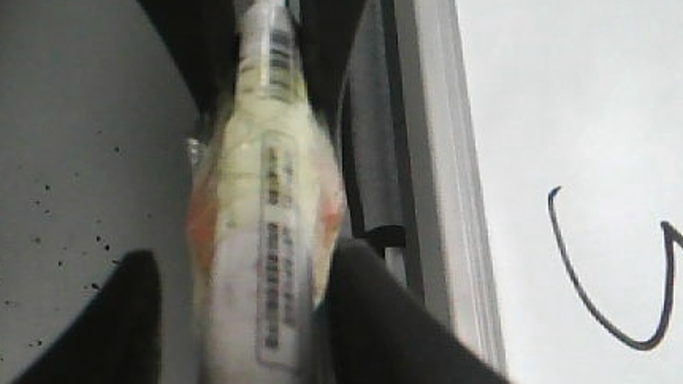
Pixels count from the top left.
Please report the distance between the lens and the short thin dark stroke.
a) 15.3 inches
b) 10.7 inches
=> b)
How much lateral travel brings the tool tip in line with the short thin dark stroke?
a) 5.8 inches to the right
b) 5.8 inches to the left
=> a)
